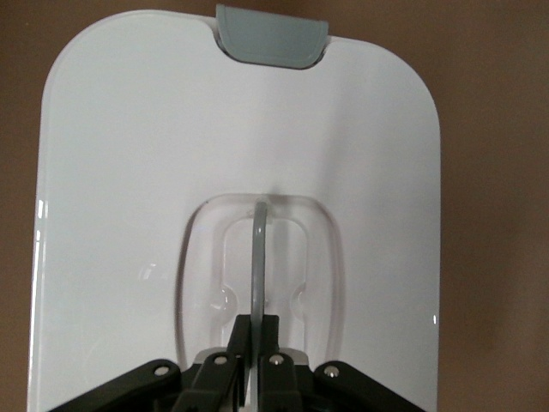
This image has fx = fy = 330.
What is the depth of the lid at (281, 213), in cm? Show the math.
Physical span ≈ 23.6 cm
Endpoints: (35, 210), (439, 215)
Span in the image = sqrt((439 - 35)^2 + (215 - 210)^2) = 404 px
Distance from the camera = focal length * physical span / span in the image = 330 * 23.6 / 404 = 19.3 cm
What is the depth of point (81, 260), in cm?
17.8
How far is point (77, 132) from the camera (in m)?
0.178
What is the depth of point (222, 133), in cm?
19.9
